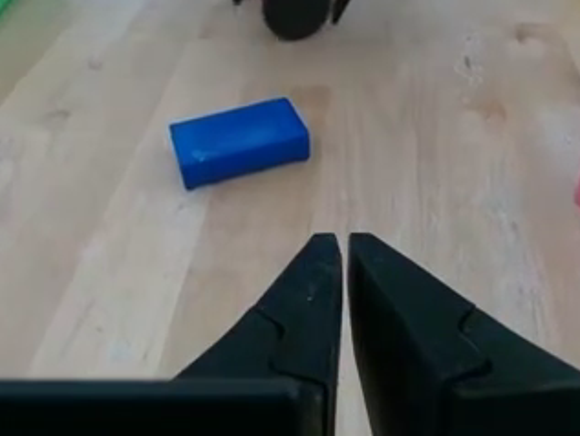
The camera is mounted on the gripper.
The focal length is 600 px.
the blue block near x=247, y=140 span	6.0 cm.
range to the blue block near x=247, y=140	27.6 cm.
